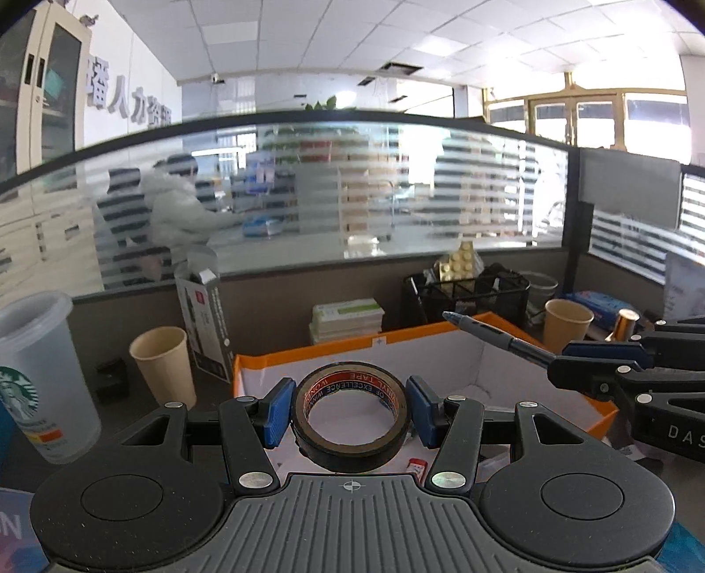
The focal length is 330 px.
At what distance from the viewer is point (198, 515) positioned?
0.046 metres

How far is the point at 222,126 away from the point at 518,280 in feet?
1.619

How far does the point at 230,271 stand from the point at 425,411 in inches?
15.47

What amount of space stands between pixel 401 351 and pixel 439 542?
30.1 cm

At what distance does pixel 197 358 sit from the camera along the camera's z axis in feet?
1.428

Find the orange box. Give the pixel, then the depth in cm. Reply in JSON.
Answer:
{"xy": [309, 350], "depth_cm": 30.8}

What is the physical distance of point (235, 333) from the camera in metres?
0.462

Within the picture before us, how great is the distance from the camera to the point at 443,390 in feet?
1.260

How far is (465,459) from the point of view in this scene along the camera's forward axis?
0.218ft

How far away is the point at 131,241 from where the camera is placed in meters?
0.377

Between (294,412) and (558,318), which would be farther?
(558,318)

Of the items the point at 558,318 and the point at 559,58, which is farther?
the point at 559,58

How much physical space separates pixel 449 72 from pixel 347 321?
5180mm

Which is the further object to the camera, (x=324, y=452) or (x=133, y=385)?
(x=133, y=385)

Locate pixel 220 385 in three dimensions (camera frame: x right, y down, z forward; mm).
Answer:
(-181, 111, 412)

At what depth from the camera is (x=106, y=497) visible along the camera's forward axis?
0.140 feet

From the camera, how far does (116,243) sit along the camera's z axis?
37.0 centimetres

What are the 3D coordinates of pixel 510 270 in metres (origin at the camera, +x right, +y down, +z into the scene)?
(0.262, -0.056, 0.506)
